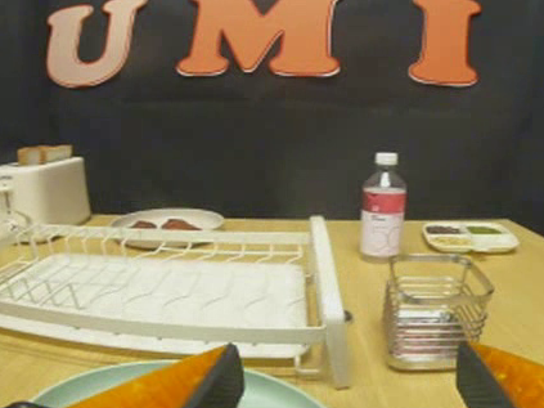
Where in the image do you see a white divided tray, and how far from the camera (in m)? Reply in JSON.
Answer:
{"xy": [470, 236], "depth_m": 0.672}

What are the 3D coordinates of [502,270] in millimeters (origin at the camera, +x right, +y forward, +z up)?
(336, 546, -114)

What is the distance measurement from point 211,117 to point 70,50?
1.381 feet

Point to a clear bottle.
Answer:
[382, 209]

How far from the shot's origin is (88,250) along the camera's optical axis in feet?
2.086

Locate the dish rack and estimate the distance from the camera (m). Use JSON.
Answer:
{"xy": [148, 294], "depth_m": 0.481}

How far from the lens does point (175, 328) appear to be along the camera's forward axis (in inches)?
11.87

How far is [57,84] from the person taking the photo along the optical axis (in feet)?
2.920

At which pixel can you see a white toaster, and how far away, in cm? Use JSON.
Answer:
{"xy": [36, 191], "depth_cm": 65.5}

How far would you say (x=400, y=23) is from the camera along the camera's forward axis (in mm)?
787

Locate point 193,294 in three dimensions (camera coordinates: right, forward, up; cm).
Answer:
(-9.3, 47.3, -11.8)

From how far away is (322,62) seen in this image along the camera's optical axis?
82.1cm

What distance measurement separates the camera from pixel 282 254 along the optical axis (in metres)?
0.599

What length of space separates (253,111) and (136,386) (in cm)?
80.1

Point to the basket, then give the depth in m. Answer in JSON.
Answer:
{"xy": [436, 309], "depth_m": 0.318}

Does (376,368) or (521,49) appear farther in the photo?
(521,49)

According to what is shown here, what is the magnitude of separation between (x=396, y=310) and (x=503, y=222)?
2.139ft

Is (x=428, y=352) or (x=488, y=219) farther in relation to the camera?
(x=488, y=219)

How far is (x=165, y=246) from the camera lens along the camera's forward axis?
63.4 centimetres

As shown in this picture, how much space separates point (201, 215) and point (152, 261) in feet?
0.842

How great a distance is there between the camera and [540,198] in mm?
824

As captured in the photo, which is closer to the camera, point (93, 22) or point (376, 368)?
point (376, 368)
